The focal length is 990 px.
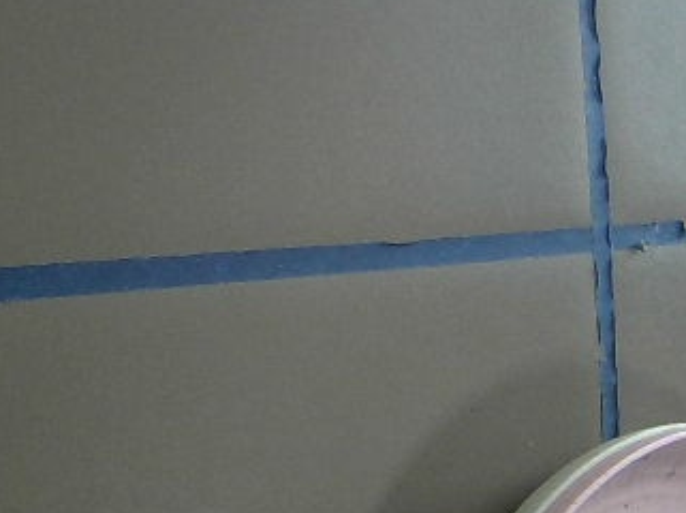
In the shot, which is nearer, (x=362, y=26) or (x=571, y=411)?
(x=362, y=26)

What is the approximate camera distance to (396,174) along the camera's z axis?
34.5 cm

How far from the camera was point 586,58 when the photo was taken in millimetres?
394

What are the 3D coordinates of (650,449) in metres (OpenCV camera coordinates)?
(0.105, 0.066, 0.358)

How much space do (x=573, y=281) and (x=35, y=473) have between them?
0.22 m

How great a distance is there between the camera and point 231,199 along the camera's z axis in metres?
0.31

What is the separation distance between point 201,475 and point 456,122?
0.499ft

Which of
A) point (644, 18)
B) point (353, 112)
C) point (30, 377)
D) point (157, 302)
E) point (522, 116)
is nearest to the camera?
point (30, 377)

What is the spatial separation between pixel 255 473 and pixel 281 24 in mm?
144

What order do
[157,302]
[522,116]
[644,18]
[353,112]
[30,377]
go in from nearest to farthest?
[30,377] < [157,302] < [353,112] < [522,116] < [644,18]

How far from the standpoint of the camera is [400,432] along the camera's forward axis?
0.35m

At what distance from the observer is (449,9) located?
1.171 feet

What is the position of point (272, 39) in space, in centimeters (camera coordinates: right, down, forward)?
(-2.3, -7.0, 31.7)

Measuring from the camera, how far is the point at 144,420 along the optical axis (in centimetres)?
29.4

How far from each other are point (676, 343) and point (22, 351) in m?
0.27

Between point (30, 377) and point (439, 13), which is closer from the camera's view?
point (30, 377)

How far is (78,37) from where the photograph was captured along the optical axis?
282 mm

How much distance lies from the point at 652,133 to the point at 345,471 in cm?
19.1

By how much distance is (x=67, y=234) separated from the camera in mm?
280

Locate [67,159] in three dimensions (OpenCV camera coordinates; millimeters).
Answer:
(-79, -28, 280)

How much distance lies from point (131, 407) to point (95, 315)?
1.18 inches

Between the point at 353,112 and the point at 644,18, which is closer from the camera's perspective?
the point at 353,112

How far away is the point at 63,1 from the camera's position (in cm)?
27.9
